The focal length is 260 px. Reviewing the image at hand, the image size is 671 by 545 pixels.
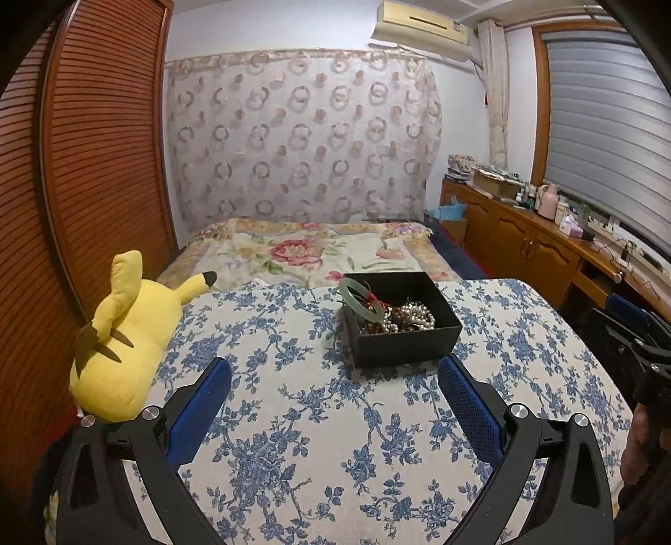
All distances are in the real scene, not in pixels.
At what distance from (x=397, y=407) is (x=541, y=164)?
215.5 centimetres

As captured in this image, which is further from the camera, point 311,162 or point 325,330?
point 311,162

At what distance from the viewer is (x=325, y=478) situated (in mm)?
183

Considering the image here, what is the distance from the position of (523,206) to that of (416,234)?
0.95 meters

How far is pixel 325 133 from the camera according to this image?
1805 millimetres

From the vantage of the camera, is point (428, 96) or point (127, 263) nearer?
point (127, 263)

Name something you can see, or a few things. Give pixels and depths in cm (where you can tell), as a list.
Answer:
- black box (402, 323): 33.1 cm
- floral counter (293, 419): 23.6 cm
- jade bangle (360, 300)

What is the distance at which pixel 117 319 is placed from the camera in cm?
42.8

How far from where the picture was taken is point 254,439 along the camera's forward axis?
8.33 inches

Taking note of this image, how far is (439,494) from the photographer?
162mm

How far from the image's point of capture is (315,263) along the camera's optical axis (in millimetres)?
1098

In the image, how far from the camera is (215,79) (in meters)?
1.39

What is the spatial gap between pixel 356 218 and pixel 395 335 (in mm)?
2058

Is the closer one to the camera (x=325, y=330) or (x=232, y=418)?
(x=232, y=418)

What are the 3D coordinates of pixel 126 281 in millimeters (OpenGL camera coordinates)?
(-467, 9, -440)

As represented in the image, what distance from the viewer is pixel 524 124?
1.35 metres

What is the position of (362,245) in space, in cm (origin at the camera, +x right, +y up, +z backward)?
(13.6, 20.1, -128.3)

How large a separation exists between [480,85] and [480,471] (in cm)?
281.4
